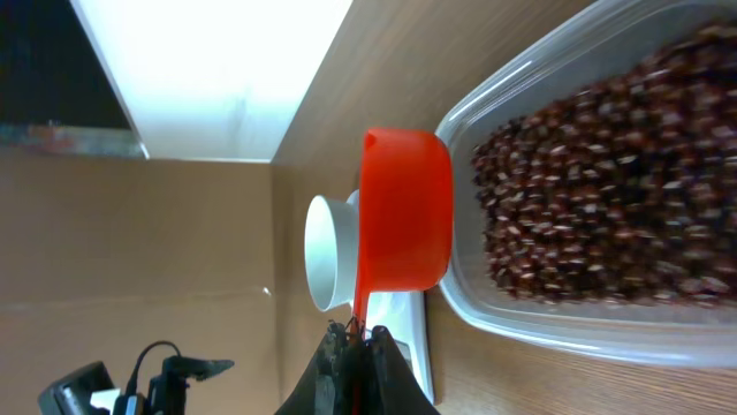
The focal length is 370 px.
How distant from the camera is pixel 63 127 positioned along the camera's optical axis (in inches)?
42.14

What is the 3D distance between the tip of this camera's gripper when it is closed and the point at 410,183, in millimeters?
45

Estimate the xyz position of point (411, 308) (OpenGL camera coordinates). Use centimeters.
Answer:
(4.3, -9.5, -35.0)

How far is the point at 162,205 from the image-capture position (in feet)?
3.644

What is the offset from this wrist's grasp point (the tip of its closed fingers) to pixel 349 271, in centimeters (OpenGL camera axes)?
(-1.5, -2.5, -25.5)

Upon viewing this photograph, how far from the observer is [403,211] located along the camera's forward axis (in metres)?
0.104

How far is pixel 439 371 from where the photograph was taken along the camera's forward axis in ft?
1.123

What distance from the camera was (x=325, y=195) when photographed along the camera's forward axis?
0.671 meters

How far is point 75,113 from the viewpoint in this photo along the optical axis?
1087 mm

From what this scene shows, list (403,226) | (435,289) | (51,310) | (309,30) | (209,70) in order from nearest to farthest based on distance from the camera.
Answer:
(403,226) < (435,289) < (309,30) < (209,70) < (51,310)

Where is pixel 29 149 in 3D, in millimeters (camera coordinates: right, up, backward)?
(-938, 161, -1034)

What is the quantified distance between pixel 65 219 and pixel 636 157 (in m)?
1.283

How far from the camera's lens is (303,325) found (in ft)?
2.716

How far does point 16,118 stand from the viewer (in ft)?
3.407

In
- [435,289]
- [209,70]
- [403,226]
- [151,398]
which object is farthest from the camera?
[209,70]

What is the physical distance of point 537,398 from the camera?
0.789 ft

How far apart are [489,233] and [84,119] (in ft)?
4.220

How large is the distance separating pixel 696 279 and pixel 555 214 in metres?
0.057

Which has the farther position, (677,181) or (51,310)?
(51,310)

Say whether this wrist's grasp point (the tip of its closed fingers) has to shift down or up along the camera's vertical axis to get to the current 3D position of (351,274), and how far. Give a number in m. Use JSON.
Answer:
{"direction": "down", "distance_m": 0.029}

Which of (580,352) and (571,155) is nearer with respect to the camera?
(580,352)

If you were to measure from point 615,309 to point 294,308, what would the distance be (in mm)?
843

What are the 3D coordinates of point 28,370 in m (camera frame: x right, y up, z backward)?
(-0.851, -0.413, -0.937)

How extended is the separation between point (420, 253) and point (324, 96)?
623mm

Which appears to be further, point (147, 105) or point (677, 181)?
point (147, 105)

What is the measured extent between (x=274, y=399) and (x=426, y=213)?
121.7 centimetres

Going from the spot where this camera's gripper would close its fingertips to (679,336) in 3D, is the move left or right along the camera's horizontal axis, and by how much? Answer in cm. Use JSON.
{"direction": "right", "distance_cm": 9.2}
